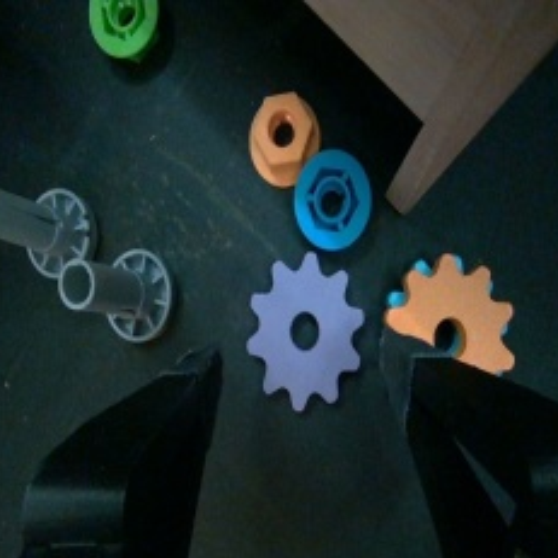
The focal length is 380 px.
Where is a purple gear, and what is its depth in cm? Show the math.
Position in the image: (317, 370)
Edge pixels: (258, 328), (350, 337)
Size in pixels = sqrt((350 - 258)^2 + (337 - 328)^2) = 92 px
Actual size: about 4.1 cm
Distance from the camera = focal length * actual size / size in pixels = 380 * 4.1 / 92 = 16.9 cm
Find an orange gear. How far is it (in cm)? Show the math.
Position in the image: (455, 298)
Edge pixels: (404, 282), (503, 327)
Size in pixels = sqrt((503 - 404)^2 + (327 - 282)^2) = 109 px
Actual size: about 4.2 cm
Distance from the camera = focal length * actual size / size in pixels = 380 * 4.2 / 109 = 14.6 cm
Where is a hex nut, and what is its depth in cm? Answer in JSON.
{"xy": [286, 134], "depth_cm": 17.5}
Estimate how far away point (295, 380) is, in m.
0.169
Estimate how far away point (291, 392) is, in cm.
16.9
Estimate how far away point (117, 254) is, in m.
0.180
